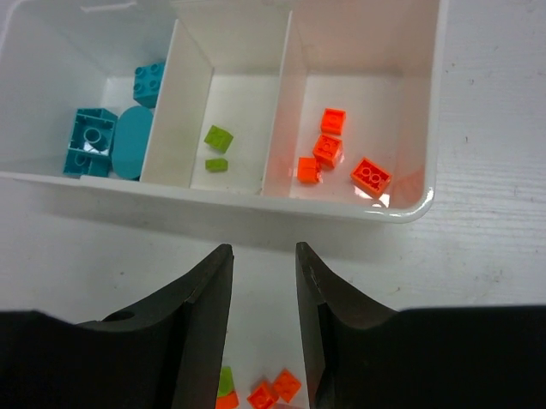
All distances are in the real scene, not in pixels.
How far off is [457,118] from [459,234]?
0.084 meters

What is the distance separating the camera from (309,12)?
21.7cm

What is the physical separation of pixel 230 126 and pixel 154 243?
12.0cm

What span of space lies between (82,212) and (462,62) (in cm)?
34.8

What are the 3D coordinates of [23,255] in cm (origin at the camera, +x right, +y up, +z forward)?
(-24.6, -5.0, 33.2)

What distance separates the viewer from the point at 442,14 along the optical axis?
0.163m

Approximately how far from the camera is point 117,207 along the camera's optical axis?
31.1cm

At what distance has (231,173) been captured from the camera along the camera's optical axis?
0.278 meters

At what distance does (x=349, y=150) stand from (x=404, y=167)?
2.21 inches

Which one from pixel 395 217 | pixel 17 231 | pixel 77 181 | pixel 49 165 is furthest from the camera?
pixel 17 231

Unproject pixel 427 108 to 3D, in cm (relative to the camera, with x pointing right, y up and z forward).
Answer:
(7.4, 4.6, 16.1)

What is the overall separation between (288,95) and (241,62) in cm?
7.8

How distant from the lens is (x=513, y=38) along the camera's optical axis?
9.49 inches

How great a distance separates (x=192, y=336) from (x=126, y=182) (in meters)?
0.144

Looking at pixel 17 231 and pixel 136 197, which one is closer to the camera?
pixel 136 197

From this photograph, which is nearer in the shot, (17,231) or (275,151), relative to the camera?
(275,151)

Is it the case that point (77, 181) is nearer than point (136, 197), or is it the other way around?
point (77, 181)

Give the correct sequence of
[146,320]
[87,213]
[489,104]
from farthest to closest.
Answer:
[87,213]
[489,104]
[146,320]

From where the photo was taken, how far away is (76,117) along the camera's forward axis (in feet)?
0.920

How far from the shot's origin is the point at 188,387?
0.074 m

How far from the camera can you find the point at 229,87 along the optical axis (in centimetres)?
29.4

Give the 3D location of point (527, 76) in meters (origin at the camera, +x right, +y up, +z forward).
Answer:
(0.178, 0.090, 0.234)

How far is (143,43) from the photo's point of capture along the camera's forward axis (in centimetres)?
28.2
